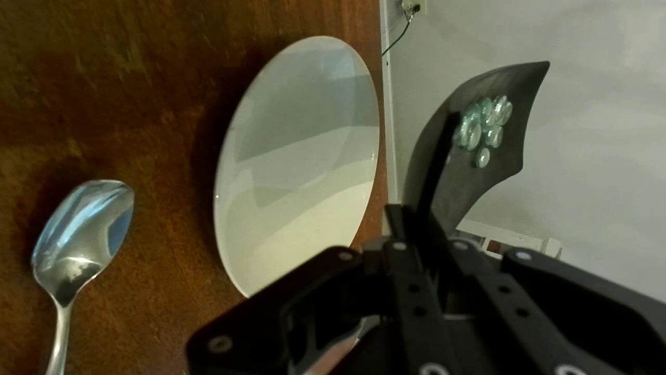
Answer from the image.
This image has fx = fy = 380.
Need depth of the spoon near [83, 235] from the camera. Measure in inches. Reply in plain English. Relative to the camera, the spoon near [83, 235] sits at a depth of 7.1 in.
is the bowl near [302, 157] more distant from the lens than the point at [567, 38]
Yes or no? No
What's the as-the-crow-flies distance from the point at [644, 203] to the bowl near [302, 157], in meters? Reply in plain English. The actual distance between the point at [644, 203] and the bowl near [302, 157] is close to 1.923 m.
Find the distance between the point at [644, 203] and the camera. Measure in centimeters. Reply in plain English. From the viewpoint of this photo, the point at [644, 203] is 166.9 cm away.
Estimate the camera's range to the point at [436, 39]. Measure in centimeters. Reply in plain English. The range from the camera to the point at [436, 39] is 180.8 cm.
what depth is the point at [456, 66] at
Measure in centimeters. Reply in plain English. Along the camera's viewing axis, the point at [456, 66] is 183.0 cm out.
